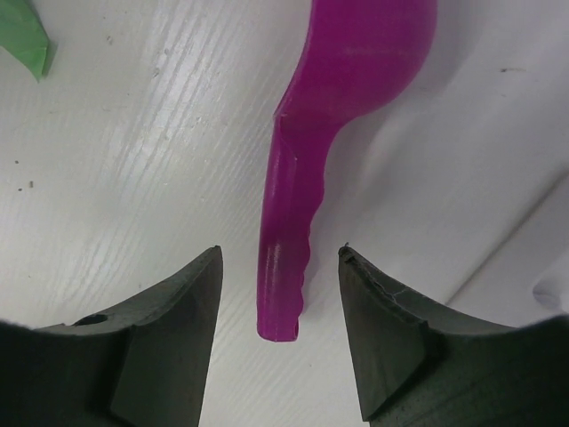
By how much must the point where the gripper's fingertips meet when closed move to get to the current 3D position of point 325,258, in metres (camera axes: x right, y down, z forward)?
(0.023, 0.005, 0.027)

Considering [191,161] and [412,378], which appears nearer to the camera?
[412,378]

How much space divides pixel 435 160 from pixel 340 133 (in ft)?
0.141

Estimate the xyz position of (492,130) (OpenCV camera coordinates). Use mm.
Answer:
(88, -35, 144)

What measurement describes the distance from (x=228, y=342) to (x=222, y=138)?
12.1 centimetres

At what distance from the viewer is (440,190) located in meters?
0.156

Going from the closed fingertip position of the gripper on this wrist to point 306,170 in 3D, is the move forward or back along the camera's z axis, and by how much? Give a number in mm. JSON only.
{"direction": "back", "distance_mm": 19}

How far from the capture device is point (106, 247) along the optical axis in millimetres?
197

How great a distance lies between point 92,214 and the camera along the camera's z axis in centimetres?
19.1

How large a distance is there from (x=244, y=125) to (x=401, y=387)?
0.125 m

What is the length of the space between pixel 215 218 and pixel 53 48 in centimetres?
11.0

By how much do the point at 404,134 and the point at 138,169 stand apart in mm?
130

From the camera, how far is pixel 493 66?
13.6cm

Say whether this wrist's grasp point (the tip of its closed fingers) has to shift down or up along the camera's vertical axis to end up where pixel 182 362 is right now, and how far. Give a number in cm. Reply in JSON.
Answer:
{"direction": "down", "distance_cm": 2.3}

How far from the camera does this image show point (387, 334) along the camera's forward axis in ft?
0.270

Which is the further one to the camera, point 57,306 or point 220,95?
point 57,306

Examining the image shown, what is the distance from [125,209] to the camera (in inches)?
7.33

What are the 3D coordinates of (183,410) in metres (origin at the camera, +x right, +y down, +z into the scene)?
(-0.027, 0.053, 0.093)

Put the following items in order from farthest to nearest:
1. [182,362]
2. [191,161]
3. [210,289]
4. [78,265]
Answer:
[78,265], [191,161], [210,289], [182,362]

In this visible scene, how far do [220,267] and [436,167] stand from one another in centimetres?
10.4

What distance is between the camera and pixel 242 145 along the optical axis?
0.164 m

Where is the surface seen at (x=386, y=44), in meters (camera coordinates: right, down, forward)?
(0.030, -0.049, 0.100)

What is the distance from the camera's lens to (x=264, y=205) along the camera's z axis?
142 mm

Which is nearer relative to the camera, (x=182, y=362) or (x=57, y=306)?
(x=182, y=362)

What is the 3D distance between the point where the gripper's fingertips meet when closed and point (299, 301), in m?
0.030

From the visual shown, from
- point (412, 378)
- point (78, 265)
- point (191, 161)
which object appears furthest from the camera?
point (78, 265)

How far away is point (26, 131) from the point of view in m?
0.180
